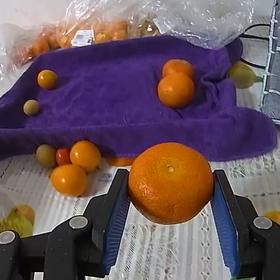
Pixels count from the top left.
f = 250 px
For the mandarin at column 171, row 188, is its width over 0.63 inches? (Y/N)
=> Y.
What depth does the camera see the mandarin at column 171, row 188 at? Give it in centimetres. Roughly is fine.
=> That's 10 centimetres.
